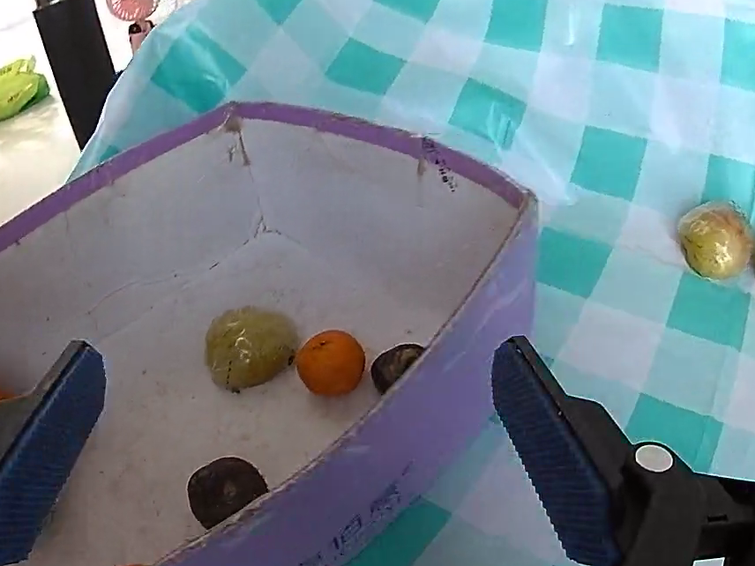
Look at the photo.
Could you tell me the width of the orange at [328, 360]? -> 3.7 cm
farther from camera: the green fruit at [715, 236] or the teal-and-white checked cloth? -> the teal-and-white checked cloth
